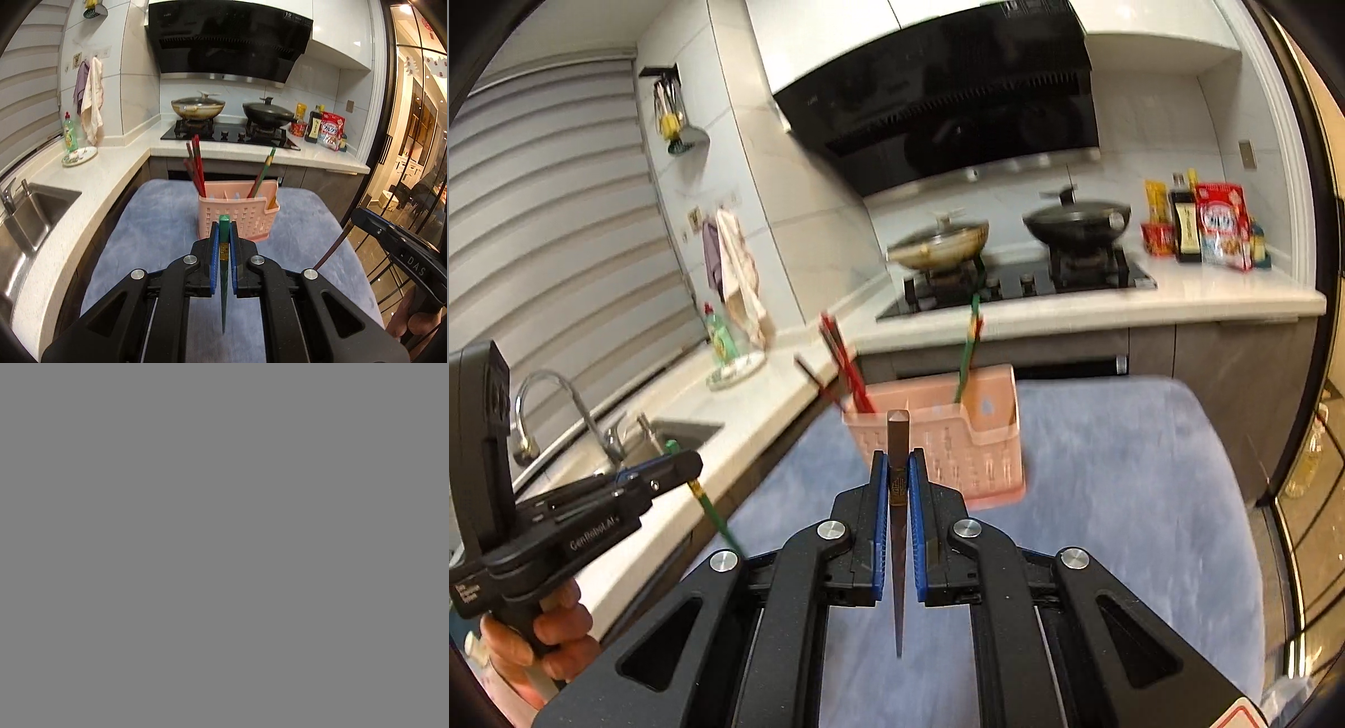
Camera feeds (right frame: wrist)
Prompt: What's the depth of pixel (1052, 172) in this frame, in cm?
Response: Approx. 97.5 centimeters.

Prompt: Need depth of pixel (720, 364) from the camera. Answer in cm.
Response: Approx. 111.9 centimeters.

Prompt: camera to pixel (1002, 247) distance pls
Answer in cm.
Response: Approx. 119.4 centimeters.

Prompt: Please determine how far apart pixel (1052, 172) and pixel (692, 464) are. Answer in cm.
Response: Approx. 128.4 centimeters.

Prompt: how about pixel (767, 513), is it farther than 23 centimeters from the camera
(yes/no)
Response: Yes.

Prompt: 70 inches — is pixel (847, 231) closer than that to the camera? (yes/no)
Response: Yes.

